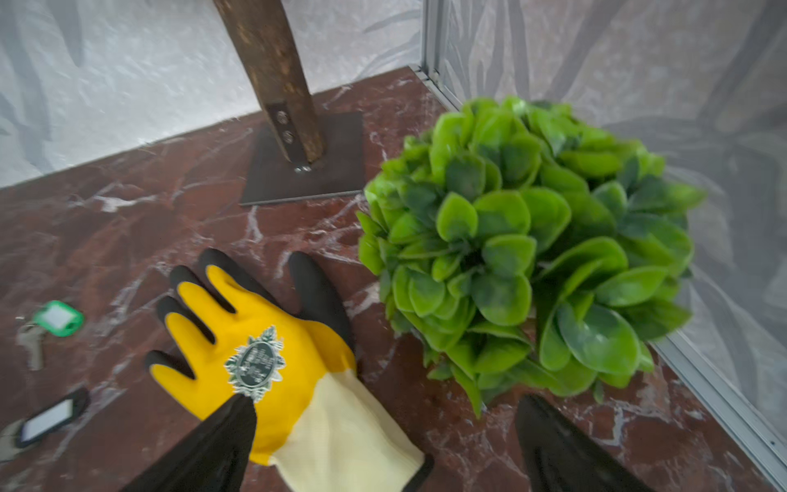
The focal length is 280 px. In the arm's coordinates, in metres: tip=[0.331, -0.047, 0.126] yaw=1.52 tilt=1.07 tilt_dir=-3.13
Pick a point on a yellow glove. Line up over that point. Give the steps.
Yellow glove: at (308, 361)
Where the gripper would land: (399, 424)
Gap right in the picture ≈ -0.062 m
Gap up in the picture ≈ 0.034 m
Picture right, in the arm's axes = (cos(yaw), sin(yaw)) = (cos(1.52), sin(1.52)) = (0.051, 0.999)
Picture up, in the arm's axes = (-sin(yaw), cos(yaw)) = (-0.999, 0.051)
Move = gap right * picture right + gap up * picture up = -0.062 * (0.051, 0.999) + 0.034 * (-0.999, 0.051) = (-0.037, -0.060) m
Goal = tip + move = (0.331, -0.047) + (-0.037, -0.060) = (0.294, -0.107) m
Distance to move = sqrt((-0.037)^2 + (-0.060)^2) = 0.070 m
Already lined up (within 0.02 m)? 0.070 >= 0.02, so no
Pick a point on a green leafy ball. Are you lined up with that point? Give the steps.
Green leafy ball: at (532, 256)
Where the gripper would land: (399, 424)
Gap right in the picture ≈ 0.052 m
Gap up in the picture ≈ 0.040 m
Picture right, in the arm's axes = (cos(yaw), sin(yaw)) = (cos(1.52), sin(1.52)) = (0.051, 0.999)
Picture up, in the arm's axes = (-sin(yaw), cos(yaw)) = (-0.999, 0.051)
Move = gap right * picture right + gap up * picture up = 0.052 * (0.051, 0.999) + 0.040 * (-0.999, 0.051) = (-0.037, 0.054) m
Goal = tip + move = (0.331, -0.047) + (-0.037, 0.054) = (0.294, 0.007) m
Distance to move = sqrt((-0.037)^2 + 0.054^2) = 0.065 m
Lined up (within 0.02 m)? 0.065 >= 0.02, so no
